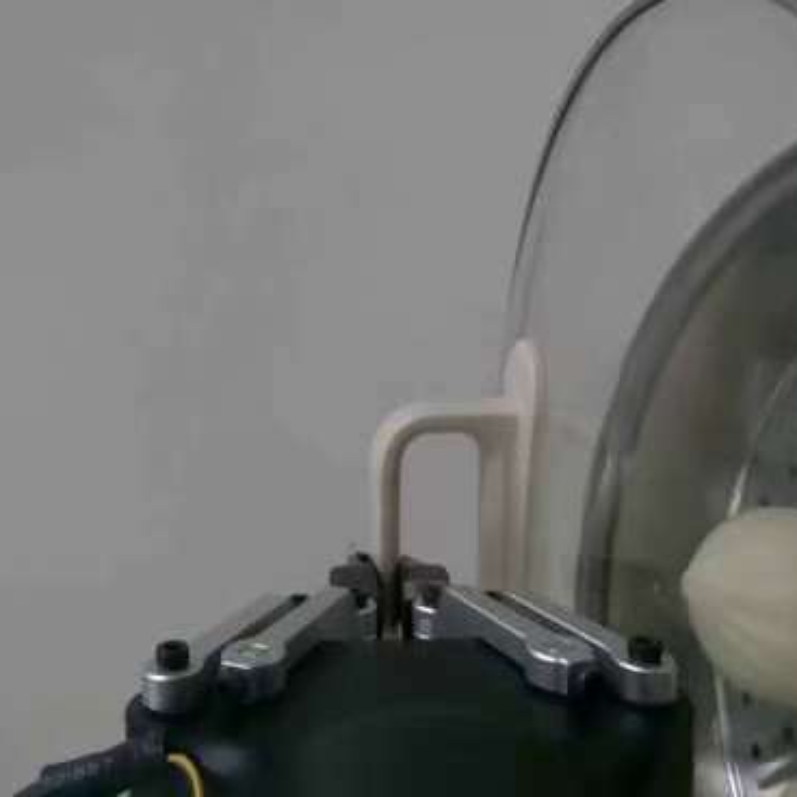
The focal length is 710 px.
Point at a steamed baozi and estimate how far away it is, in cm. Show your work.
Location: (778, 588)
Opposite edges: (778, 510), (778, 702)
Apparent size = 702 − 510 = 192 px
True size ≈ 7.2 cm
Depth = focal length × true size ÷ apparent size = 710 × 7.2 ÷ 192 = 26.6 cm
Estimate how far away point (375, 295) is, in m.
0.508
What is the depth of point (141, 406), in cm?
50.3
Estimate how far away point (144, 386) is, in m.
0.502
